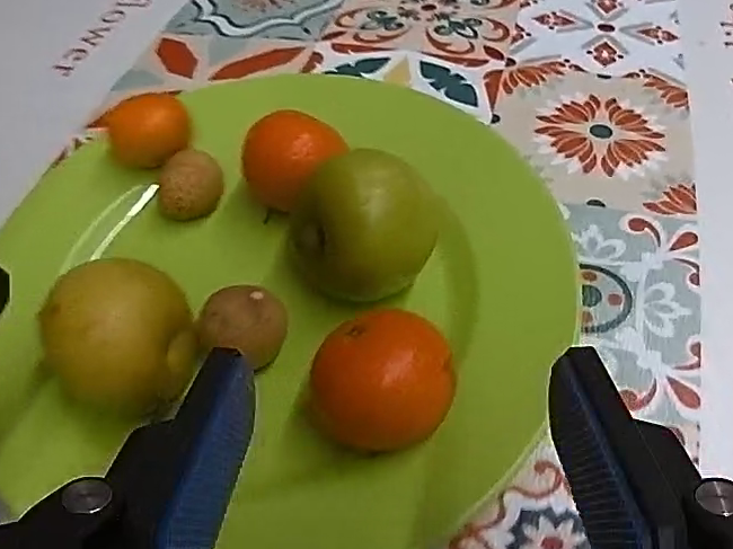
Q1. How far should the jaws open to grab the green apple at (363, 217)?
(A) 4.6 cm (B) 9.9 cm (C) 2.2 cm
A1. A

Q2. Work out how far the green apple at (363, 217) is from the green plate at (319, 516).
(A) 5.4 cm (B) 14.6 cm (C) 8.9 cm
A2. C

